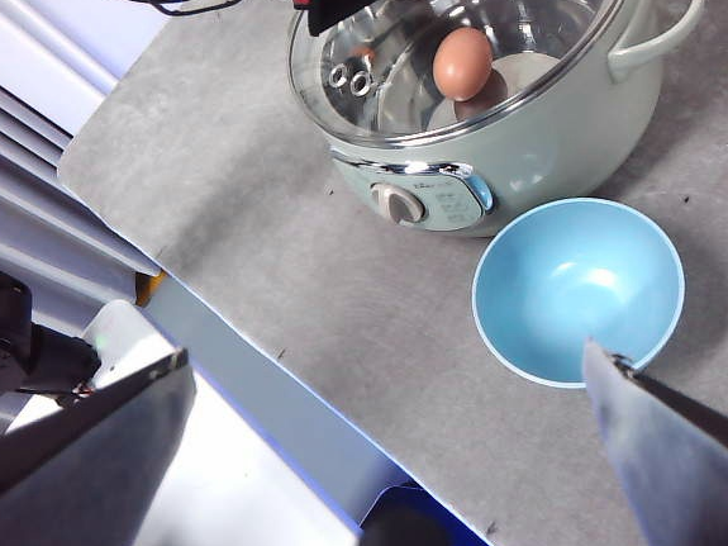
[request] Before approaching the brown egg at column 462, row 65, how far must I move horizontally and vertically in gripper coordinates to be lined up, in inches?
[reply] Move 2.0 inches right and 2.0 inches up.
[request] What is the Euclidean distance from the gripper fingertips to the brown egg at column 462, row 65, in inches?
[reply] approx 13.1 inches
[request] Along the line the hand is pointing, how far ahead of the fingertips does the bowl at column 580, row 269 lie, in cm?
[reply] The bowl at column 580, row 269: 23.9 centimetres.
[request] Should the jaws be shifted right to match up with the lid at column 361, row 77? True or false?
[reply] False.
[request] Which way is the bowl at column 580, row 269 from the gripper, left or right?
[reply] The bowl at column 580, row 269? right.
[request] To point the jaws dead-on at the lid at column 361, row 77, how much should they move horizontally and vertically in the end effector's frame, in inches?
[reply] The gripper should go 1.0 inches left and 1.6 inches up.
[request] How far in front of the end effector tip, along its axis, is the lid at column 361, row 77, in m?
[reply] Approx. 0.340 metres.
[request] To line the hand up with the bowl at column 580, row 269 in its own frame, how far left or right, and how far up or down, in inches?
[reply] Shift 4.9 inches right and 3.0 inches down.
